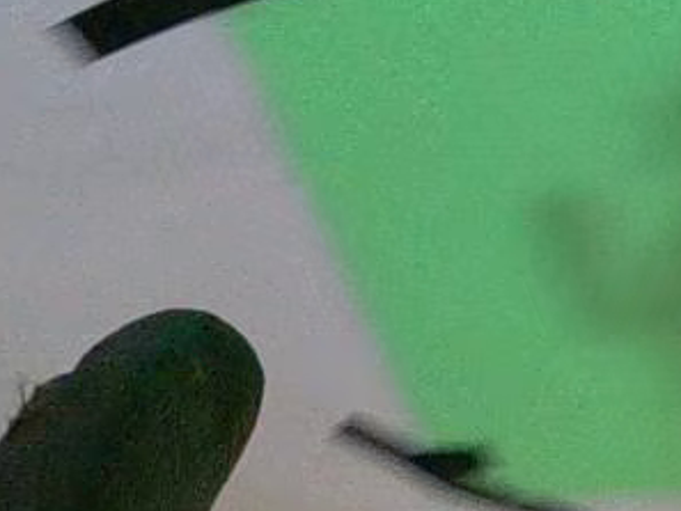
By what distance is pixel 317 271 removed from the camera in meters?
0.357

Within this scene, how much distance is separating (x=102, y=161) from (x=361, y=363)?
0.414ft

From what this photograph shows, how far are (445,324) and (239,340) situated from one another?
0.843 feet

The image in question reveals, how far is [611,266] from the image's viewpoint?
0.311m

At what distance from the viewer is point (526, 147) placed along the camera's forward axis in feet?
0.967

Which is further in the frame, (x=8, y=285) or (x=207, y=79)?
(x=8, y=285)

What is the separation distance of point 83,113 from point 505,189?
15.5 cm

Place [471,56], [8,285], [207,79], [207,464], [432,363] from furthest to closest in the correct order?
[8,285]
[432,363]
[207,79]
[471,56]
[207,464]

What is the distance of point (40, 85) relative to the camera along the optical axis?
34.7 cm

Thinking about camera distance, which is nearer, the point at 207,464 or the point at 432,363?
the point at 207,464

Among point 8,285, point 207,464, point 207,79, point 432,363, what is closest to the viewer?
point 207,464

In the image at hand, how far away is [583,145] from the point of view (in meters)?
0.287

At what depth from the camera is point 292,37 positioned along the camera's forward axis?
0.299 m

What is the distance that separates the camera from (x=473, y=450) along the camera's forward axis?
39.0cm

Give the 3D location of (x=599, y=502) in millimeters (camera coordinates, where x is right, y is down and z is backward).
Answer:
(111, 107, -385)

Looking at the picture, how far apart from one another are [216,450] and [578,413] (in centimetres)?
28.8

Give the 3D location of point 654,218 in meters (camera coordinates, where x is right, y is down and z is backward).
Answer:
(0.103, -0.012, -0.294)

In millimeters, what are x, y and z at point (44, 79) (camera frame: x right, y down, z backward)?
(-103, -62, -344)

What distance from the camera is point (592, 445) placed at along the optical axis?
366mm

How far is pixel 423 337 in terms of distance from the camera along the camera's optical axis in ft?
1.182

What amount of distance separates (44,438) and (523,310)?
0.904ft

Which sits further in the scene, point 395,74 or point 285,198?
point 285,198

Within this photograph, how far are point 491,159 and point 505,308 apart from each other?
0.063m
